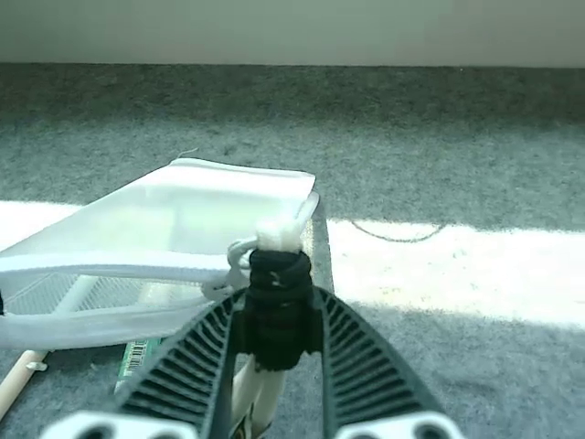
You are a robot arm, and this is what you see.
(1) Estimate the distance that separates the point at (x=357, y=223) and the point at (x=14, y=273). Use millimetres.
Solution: 221
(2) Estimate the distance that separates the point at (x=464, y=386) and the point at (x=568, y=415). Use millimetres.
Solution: 56
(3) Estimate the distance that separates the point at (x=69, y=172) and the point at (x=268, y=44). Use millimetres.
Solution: 235
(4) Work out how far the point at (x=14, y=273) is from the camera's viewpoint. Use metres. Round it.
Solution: 0.16
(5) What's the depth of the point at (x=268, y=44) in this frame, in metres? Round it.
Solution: 0.44
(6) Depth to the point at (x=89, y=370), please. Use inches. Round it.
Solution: 10
